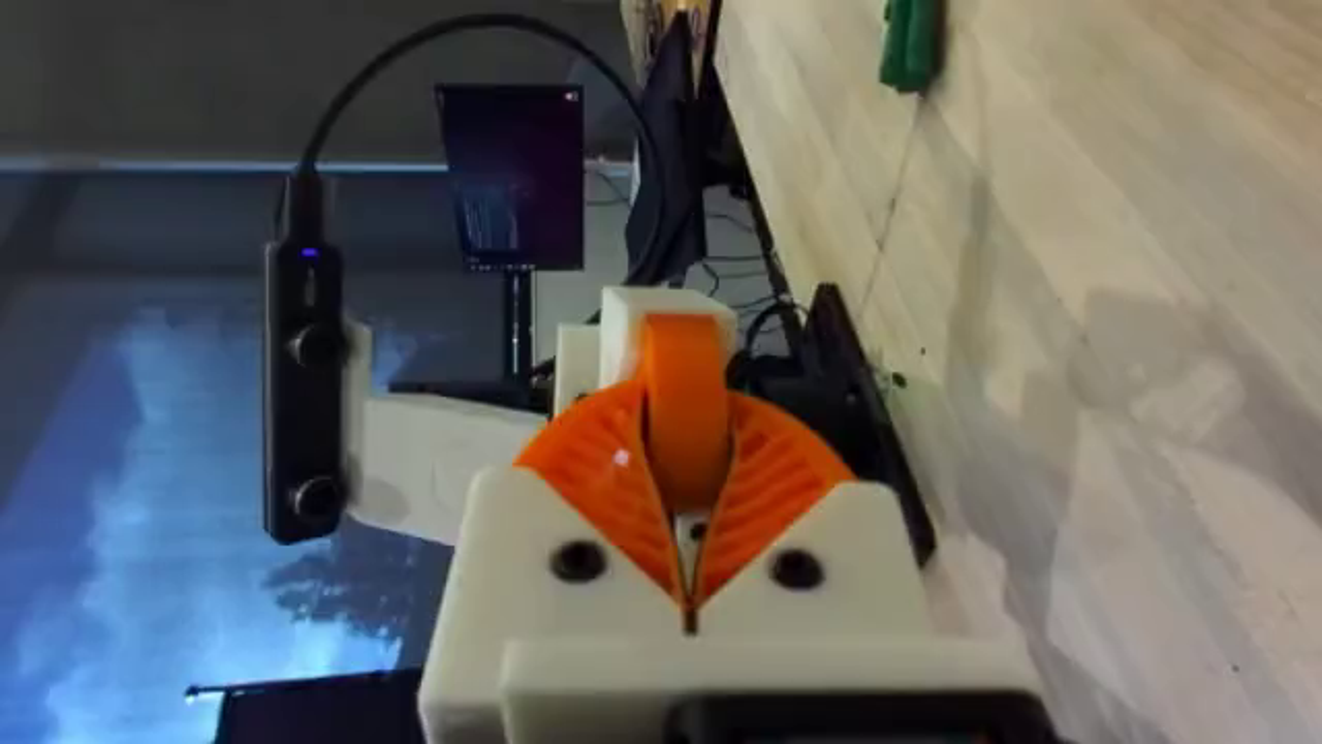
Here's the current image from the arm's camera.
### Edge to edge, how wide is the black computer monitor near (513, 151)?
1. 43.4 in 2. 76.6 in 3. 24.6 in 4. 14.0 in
4. 14.0 in

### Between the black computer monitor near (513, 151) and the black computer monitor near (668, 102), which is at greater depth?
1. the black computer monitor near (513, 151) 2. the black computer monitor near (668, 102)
1. the black computer monitor near (513, 151)

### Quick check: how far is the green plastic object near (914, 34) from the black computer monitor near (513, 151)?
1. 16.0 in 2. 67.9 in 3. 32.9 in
2. 67.9 in

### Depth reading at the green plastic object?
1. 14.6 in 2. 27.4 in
1. 14.6 in

